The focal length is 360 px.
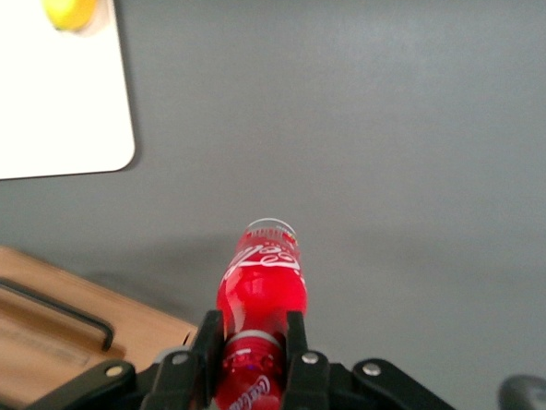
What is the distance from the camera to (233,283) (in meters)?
0.19

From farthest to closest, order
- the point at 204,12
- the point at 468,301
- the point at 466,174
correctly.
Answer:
the point at 468,301
the point at 466,174
the point at 204,12

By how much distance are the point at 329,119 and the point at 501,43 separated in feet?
0.82

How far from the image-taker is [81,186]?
51.6 cm

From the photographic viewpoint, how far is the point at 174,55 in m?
0.48

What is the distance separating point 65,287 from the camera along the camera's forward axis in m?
0.50

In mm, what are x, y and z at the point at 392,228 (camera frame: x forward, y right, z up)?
(531, 178, -35)

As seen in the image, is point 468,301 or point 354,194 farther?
point 468,301

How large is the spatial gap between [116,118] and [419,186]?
44.3 centimetres

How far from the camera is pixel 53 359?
14.62 inches

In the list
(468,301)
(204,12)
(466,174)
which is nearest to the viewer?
(204,12)

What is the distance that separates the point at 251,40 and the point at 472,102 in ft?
1.04

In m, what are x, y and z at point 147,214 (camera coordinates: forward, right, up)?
(0.525, -0.187, -0.014)

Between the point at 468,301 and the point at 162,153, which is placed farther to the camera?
the point at 468,301

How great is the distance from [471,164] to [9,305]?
0.63 meters

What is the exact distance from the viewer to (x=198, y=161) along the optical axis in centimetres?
51.0

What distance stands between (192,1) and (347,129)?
10.58 inches

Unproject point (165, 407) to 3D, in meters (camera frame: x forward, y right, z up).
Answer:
(0.082, -0.025, -0.047)

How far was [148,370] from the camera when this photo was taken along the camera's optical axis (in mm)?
106

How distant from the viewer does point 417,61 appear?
484mm

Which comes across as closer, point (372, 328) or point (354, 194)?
point (354, 194)

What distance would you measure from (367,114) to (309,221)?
17.2 centimetres

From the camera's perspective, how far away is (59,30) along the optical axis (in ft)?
1.47
